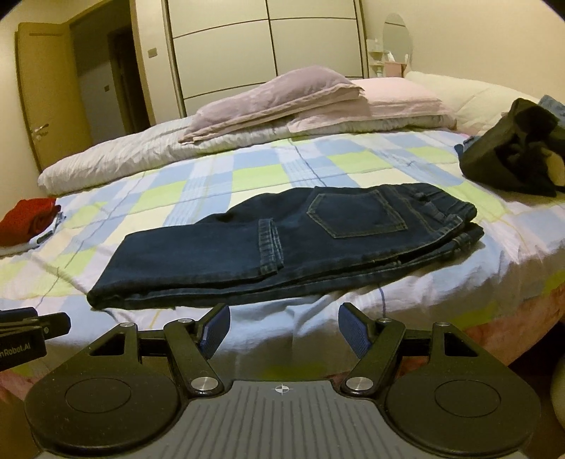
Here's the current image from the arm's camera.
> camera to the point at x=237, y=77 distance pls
Approx. 2.35 m
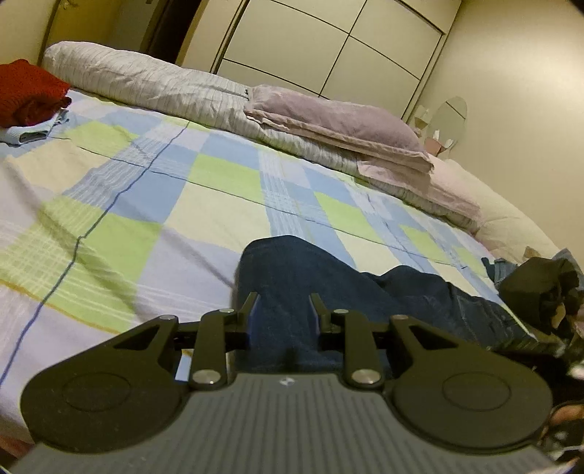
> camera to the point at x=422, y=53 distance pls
Approx. 2.28 m
